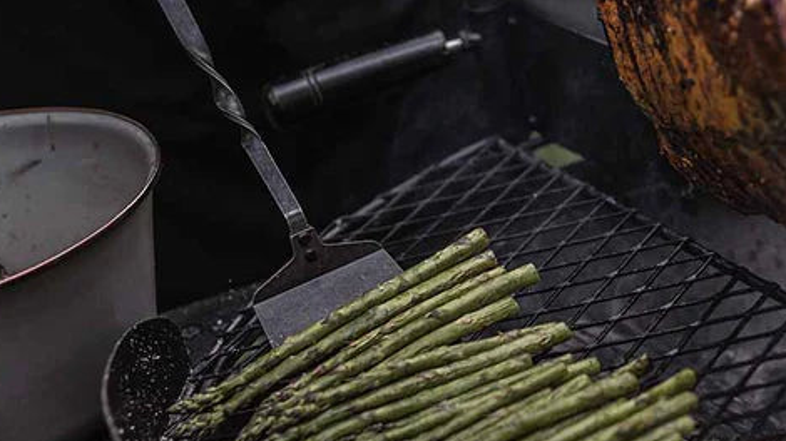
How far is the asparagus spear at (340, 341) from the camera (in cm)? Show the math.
Edge pixels: (169, 440), (496, 258)
Actual size ≈ 22.5 cm
Size in the image = sqrt((496 - 169)^2 + (440 - 258)^2) = 374 px
Focal length ≈ 2320 px
Distance = focal length * actual size / size in the image = 2320 * 22.5 / 374 = 139.6 cm
